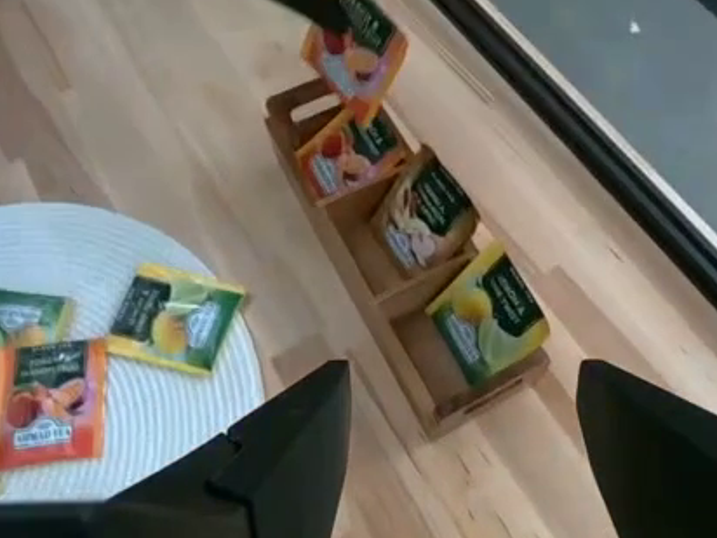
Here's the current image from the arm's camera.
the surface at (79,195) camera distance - 0.445 m
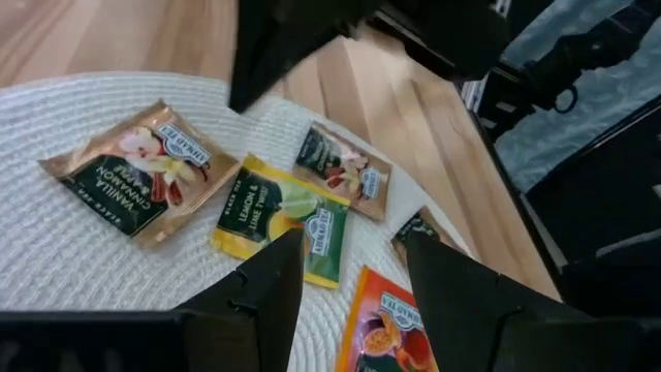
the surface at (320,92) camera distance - 0.305 m
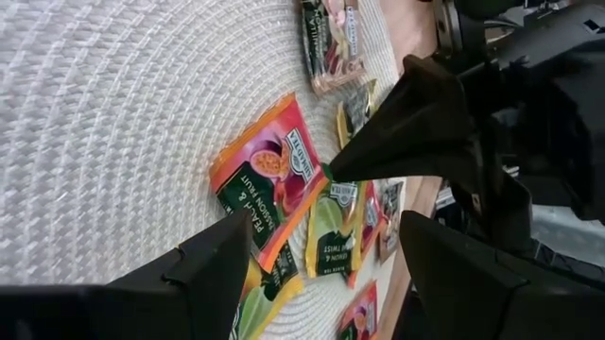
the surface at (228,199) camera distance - 0.138 m
